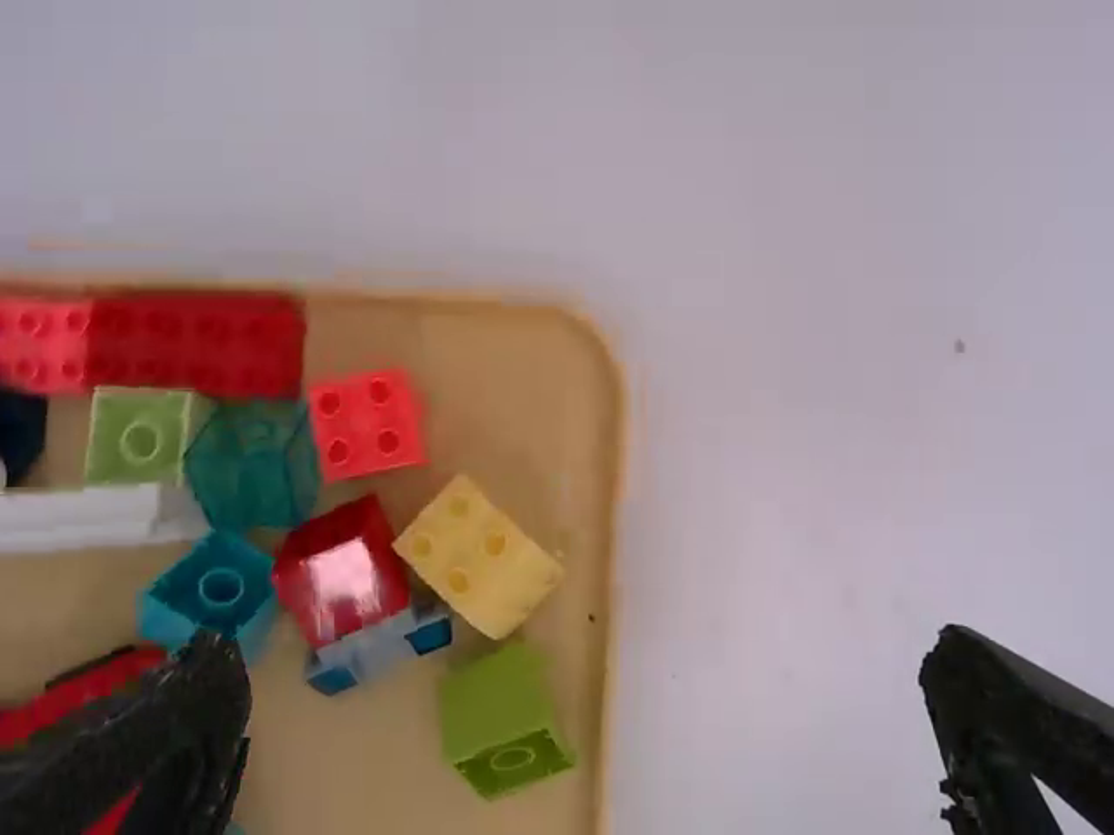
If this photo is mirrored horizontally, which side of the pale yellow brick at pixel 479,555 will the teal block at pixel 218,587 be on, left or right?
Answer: Right
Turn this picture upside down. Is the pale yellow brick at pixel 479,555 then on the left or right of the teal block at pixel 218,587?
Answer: Left
